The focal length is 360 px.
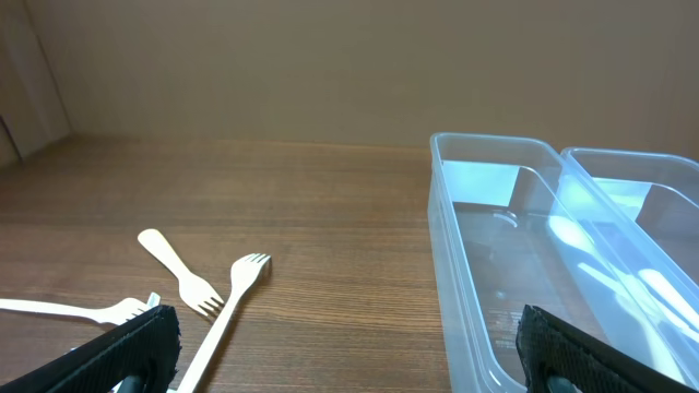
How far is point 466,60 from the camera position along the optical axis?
0.531 metres

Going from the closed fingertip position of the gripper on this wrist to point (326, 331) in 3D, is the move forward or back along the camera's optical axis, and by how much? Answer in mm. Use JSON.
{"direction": "forward", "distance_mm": 196}

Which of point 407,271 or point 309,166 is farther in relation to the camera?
point 309,166

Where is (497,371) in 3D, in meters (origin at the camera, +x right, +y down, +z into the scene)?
(0.068, 0.081, 0.163)

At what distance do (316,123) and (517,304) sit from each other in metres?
0.414

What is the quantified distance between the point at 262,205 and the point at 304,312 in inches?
7.12

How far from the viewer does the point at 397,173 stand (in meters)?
0.529

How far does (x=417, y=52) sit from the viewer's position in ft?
1.741

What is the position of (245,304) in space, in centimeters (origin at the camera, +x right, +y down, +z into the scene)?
(-9.3, 9.4, 31.3)

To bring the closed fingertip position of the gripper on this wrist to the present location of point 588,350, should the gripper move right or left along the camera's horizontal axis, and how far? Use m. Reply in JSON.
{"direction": "right", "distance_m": 0.047}

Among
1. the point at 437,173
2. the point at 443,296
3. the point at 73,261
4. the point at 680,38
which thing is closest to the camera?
the point at 443,296

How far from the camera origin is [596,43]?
0.504 meters

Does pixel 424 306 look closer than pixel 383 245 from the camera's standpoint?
Yes

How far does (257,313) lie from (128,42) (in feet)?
1.645

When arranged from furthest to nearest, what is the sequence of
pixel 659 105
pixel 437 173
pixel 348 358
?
pixel 659 105, pixel 437 173, pixel 348 358

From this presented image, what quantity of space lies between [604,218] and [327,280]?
0.247 m

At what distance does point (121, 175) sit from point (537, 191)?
554 millimetres

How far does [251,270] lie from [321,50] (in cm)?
36.2

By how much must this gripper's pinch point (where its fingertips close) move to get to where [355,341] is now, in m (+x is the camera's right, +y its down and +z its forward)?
(0.005, 0.081, 0.189)

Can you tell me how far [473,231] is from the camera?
1.334 feet

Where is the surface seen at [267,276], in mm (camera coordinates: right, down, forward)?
(-81, 76, 342)

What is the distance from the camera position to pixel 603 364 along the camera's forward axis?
64mm

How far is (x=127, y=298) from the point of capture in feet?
1.027

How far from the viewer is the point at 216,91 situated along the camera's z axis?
582 millimetres

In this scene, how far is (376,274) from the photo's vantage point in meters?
0.348

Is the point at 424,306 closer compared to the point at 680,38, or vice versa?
the point at 424,306

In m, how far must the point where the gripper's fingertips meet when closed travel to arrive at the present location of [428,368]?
0.203
